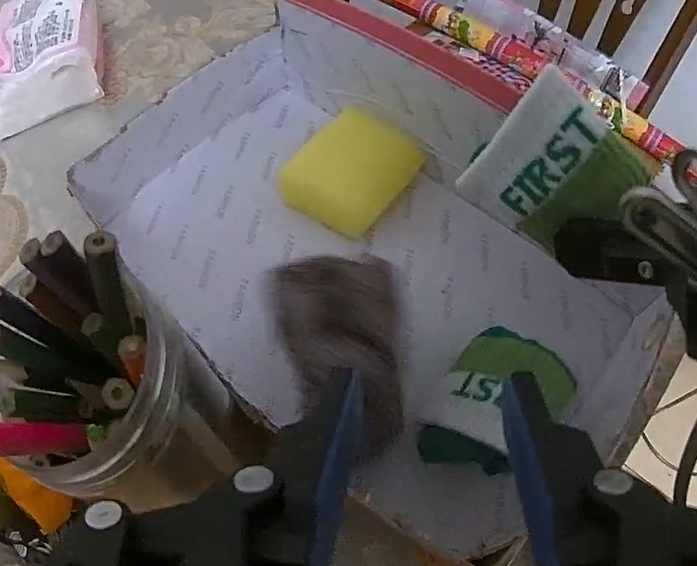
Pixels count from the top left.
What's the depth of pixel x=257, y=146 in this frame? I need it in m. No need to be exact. 0.31
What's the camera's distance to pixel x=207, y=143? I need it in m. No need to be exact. 0.31
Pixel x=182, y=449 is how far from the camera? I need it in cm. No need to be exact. 13
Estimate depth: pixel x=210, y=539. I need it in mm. 69
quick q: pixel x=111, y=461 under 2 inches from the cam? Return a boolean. False
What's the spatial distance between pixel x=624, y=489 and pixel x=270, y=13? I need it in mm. 435
